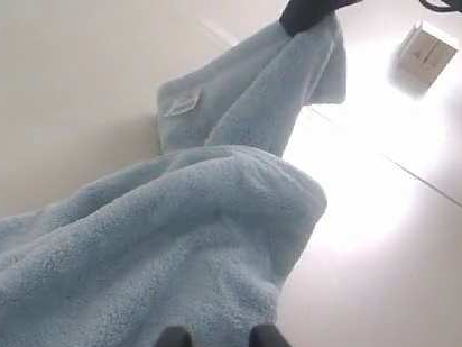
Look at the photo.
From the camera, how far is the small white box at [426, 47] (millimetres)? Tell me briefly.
The distance between the lens and the small white box at [426, 47] is 1041mm.

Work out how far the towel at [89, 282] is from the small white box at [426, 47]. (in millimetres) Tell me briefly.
The 3D distance between the towel at [89, 282] and the small white box at [426, 47] comes to 947mm.

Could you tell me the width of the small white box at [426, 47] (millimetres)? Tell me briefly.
In reality, the small white box at [426, 47] is 90mm wide.

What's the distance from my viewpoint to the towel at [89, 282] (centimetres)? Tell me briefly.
The camera is separated from the towel at [89, 282] by 31.0cm.

